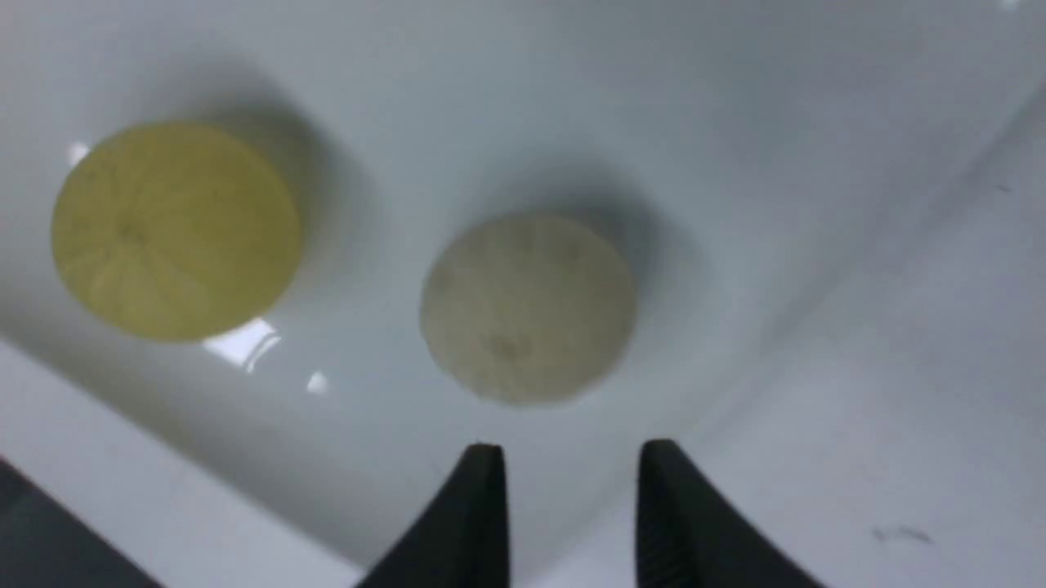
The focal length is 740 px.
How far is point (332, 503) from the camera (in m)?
0.245
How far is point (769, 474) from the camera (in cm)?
23.3
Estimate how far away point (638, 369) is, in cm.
22.6
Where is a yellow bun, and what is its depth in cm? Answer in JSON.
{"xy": [176, 227], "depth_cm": 18.9}
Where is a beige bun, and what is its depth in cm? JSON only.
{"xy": [528, 306], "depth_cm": 18.6}
